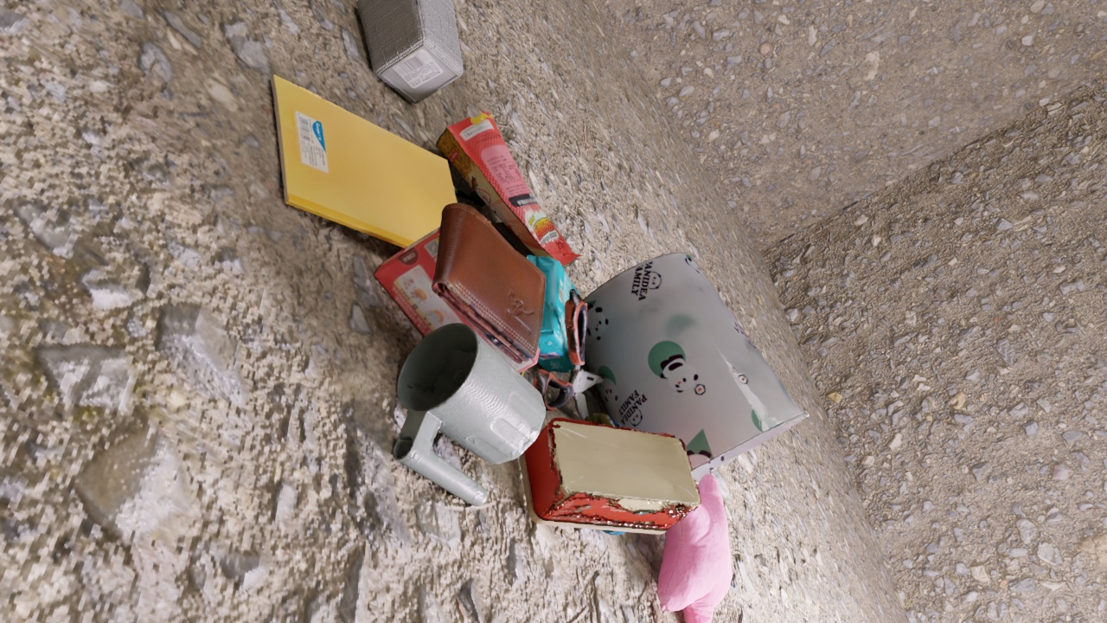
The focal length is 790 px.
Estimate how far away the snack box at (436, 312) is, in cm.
72.2
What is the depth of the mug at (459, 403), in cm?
65.9
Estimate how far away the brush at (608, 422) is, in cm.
87.7
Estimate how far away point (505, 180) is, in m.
0.908
